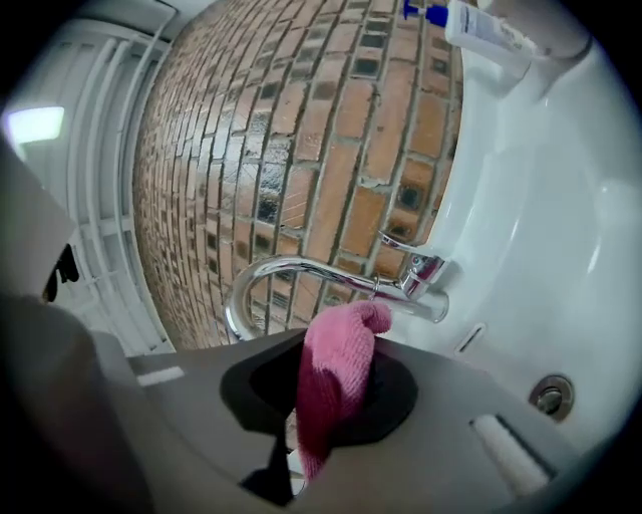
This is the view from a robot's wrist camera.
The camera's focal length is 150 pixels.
Of pixel x=434, y=210 and pixel x=211, y=230, the one in front from the camera's view is pixel x=434, y=210.
From the lens, pixel x=417, y=354 is about 6 cm away.
The camera is separated from pixel x=351, y=386 by 7 cm.
From the camera, pixel x=198, y=225 is more distant than pixel x=310, y=279 by 7 cm.
Along the camera's viewing axis, pixel x=441, y=155 is 17 cm out.
